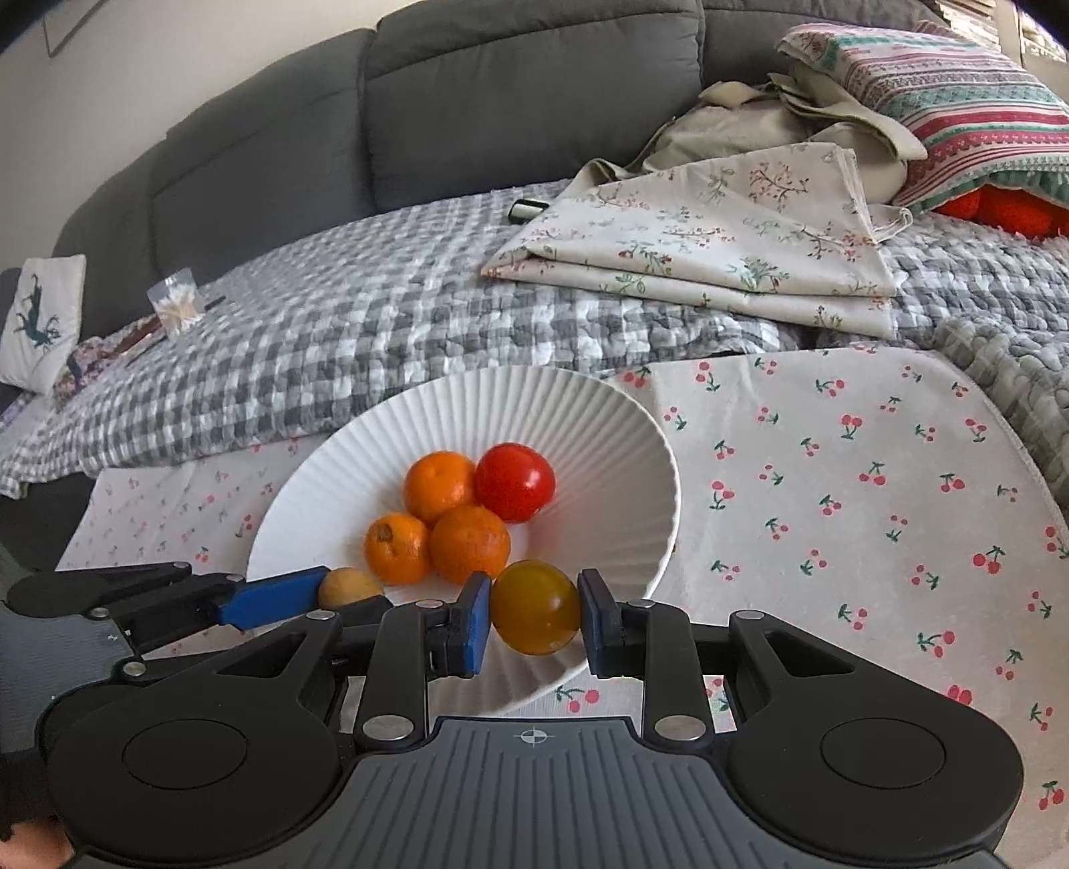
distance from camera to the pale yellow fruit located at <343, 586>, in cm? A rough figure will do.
about 19cm

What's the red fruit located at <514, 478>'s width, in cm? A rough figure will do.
about 4cm

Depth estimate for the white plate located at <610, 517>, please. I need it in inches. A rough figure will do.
about 9in

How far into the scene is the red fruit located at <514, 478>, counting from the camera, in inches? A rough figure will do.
about 9in

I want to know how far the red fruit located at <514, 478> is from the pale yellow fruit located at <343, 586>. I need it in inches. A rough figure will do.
about 4in

